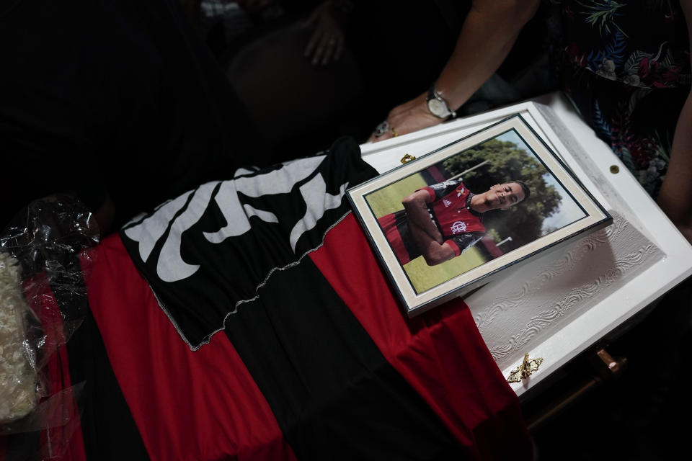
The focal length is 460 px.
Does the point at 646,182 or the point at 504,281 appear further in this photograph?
the point at 646,182

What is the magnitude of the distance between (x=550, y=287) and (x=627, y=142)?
0.35 meters

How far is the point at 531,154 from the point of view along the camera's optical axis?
0.78m

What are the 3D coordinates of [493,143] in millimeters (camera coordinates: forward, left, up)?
(811, -259, 153)

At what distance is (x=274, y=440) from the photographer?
0.69 m

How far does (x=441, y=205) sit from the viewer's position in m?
0.76

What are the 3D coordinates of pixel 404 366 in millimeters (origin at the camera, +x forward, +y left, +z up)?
(707, -90, -208)

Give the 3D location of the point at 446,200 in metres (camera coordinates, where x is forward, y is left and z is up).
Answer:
(0.77, -0.17, 0.05)

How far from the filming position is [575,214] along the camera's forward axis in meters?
0.72

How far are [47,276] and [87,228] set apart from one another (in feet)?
0.38

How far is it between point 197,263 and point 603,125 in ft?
2.68

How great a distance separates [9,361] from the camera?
649 millimetres

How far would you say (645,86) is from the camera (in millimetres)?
794

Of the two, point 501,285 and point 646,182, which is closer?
point 501,285

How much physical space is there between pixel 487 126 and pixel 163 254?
0.63 m

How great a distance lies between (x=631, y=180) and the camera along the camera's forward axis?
855 mm

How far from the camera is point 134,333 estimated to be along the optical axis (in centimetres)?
79

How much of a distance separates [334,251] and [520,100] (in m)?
0.58

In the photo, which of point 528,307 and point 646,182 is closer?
point 528,307

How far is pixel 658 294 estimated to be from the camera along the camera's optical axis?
769 millimetres
